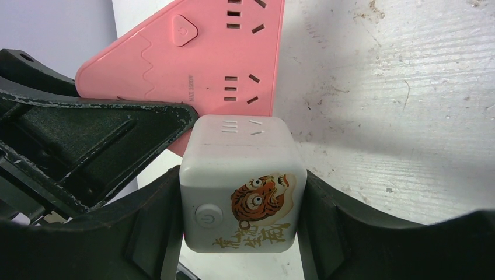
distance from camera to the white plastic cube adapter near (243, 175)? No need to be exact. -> 4 in
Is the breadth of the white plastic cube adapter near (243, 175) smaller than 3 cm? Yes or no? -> No
